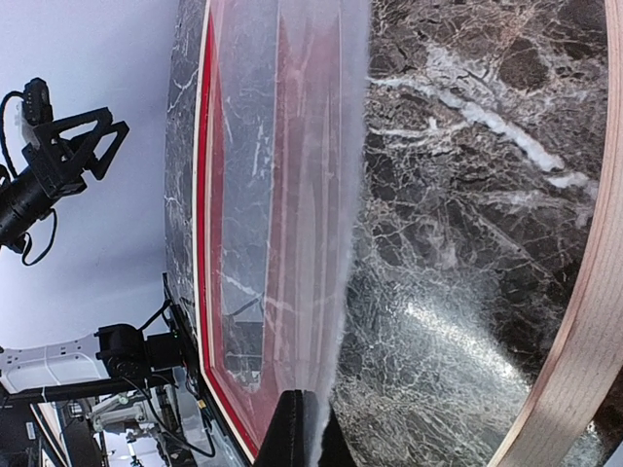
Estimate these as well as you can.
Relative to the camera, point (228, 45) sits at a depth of 27 centimeters.
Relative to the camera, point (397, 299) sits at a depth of 13 centimeters.
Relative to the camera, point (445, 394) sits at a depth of 11 centimeters.
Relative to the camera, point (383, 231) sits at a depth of 13 centimeters.
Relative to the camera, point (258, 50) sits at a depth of 22 centimeters.
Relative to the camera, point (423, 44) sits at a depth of 10 centimeters.
